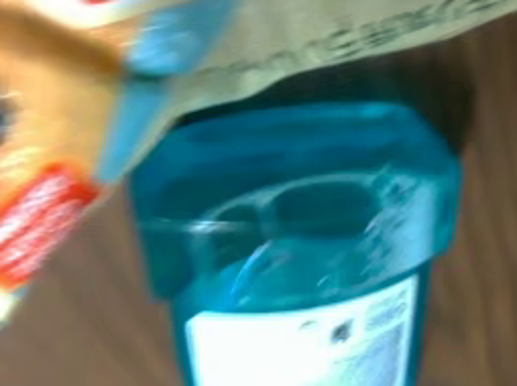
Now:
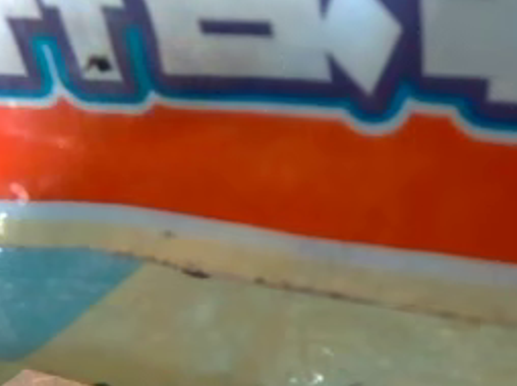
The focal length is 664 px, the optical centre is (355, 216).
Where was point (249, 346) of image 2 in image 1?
out of view
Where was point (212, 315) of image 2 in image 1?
out of view
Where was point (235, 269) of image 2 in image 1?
out of view
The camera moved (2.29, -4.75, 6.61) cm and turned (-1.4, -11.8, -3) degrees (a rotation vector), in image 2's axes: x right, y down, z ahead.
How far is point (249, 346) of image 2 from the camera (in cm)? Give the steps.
Same point in image 1: out of view, so can't triangulate
Depth by eye: about 4.3 cm
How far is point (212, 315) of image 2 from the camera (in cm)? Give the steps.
Same point in image 1: out of view, so can't triangulate
Depth by eye: about 4.3 cm
